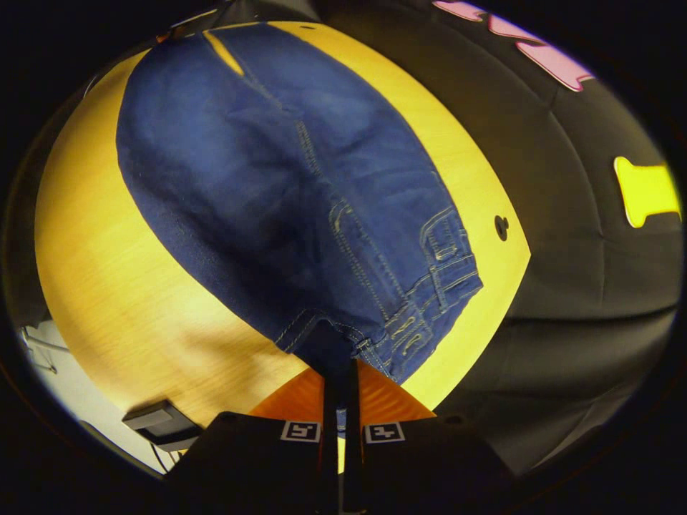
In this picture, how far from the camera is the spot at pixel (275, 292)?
14.7 centimetres
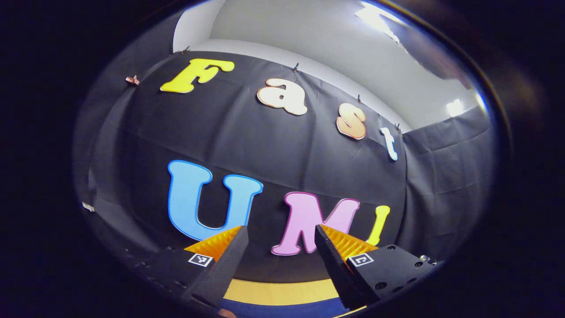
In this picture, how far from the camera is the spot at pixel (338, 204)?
49.6 centimetres
